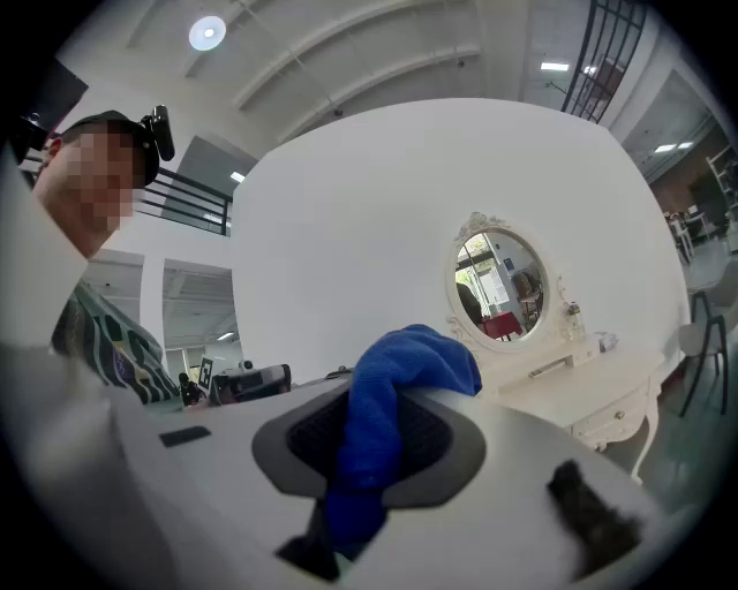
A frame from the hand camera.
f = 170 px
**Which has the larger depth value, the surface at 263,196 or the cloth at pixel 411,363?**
The more distant is the surface at 263,196.

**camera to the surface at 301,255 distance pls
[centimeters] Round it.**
About 124 centimeters from the camera.

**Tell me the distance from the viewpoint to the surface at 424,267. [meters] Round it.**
About 0.89 meters.

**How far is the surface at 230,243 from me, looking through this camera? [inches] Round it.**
Looks like 68 inches.

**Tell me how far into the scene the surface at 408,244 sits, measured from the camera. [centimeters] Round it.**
Approximately 93 centimeters.

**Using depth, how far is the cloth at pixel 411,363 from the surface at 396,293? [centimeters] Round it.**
Close to 86 centimeters.

